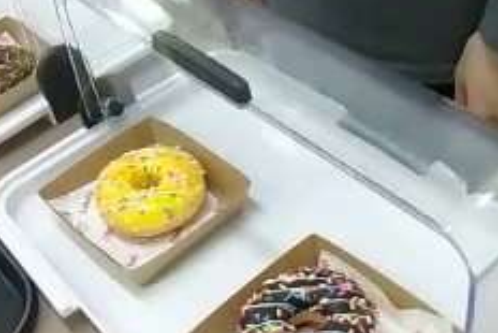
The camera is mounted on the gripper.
How far should the jaws open to grab the yellow donut? [metres] Answer in JSON. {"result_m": 0.09}
